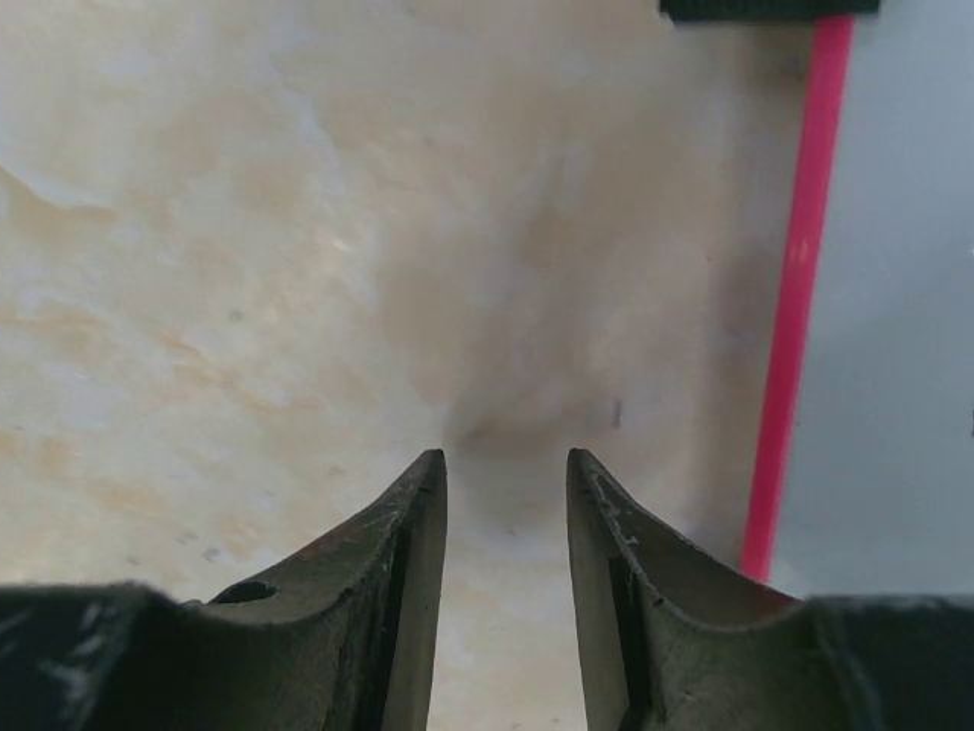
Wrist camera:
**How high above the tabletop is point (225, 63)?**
0.00 meters

